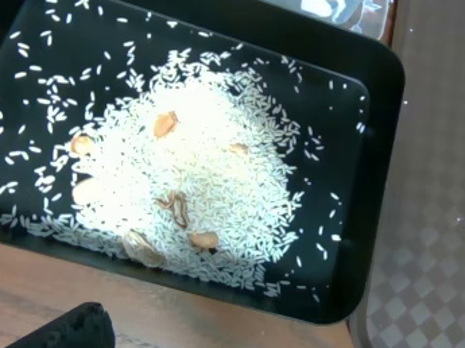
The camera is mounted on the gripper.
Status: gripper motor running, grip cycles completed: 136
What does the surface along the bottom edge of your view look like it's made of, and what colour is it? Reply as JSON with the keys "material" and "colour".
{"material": "wood", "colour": "brown"}
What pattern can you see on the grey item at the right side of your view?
A checkered pattern of small squares
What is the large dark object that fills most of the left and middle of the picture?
It is a black tray with raised edges and rounded corners.
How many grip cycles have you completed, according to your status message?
136 grip cycles
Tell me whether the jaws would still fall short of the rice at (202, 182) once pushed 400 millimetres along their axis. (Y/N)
N
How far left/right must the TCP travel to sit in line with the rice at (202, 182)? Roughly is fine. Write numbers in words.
Left: sixty-three millimetres
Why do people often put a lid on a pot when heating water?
A lid traps heat and steam, so the water boils faster.
